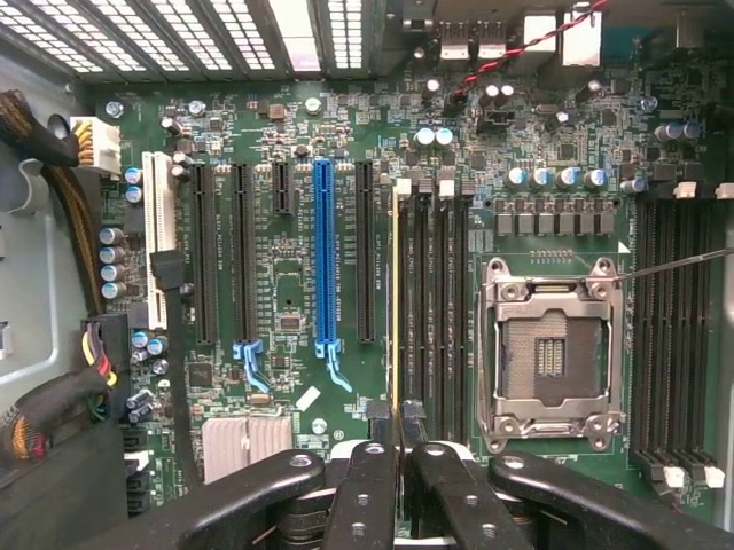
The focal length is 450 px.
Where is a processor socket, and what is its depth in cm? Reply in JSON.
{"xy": [549, 345], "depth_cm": 23.3}
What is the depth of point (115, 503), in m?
0.21
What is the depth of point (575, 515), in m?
0.09
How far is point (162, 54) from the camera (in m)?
0.20
